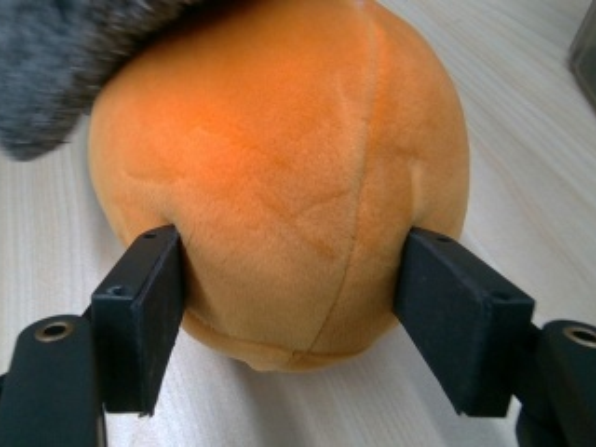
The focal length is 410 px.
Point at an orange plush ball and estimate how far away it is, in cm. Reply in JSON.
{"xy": [276, 133], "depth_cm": 8.2}
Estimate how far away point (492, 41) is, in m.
0.267
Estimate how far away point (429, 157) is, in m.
0.089
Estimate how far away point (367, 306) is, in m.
0.092
